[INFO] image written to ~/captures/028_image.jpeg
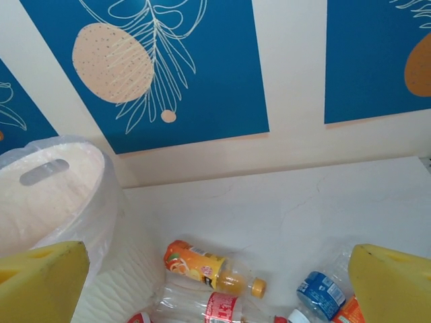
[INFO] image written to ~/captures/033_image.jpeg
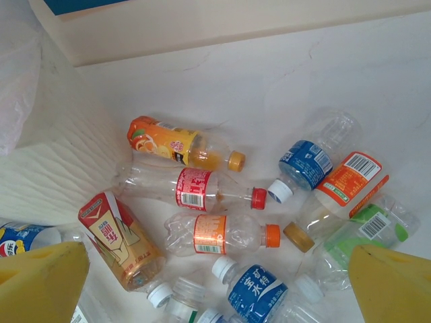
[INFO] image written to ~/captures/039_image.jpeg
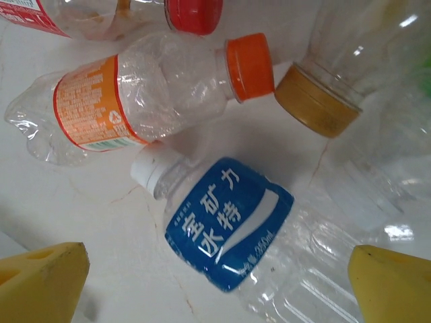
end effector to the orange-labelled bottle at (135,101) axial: 6.1 centimetres
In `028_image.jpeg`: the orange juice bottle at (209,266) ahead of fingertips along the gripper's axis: 28.0 centimetres
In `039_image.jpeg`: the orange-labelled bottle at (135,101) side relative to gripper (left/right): left
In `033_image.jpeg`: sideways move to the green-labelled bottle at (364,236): 17.1 centimetres to the right
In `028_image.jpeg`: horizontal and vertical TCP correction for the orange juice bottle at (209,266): 1.2 centimetres to the left and 32.0 centimetres down
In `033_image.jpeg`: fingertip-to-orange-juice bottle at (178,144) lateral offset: 6.0 centimetres to the left
